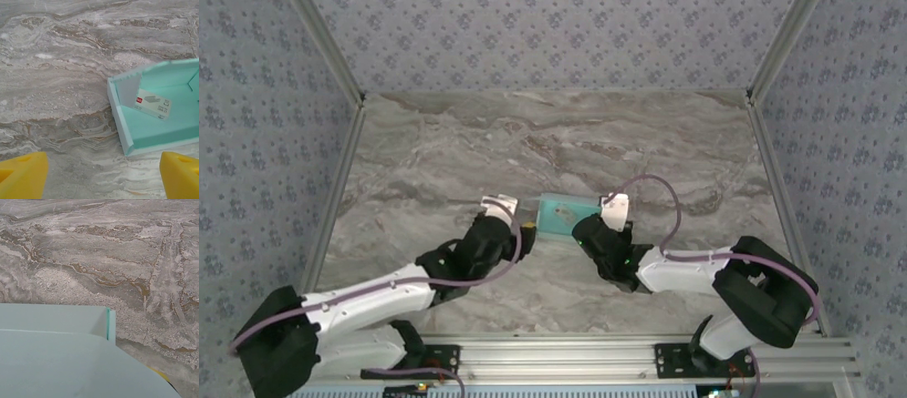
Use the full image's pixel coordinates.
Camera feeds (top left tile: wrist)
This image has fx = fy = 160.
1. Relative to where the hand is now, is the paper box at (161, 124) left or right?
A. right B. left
A.
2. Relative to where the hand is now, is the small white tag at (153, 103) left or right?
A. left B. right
B.
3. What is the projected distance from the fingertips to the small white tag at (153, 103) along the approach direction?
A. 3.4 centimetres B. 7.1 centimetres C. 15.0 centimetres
C.
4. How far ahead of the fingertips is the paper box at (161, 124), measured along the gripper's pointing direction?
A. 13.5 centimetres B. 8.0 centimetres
A.
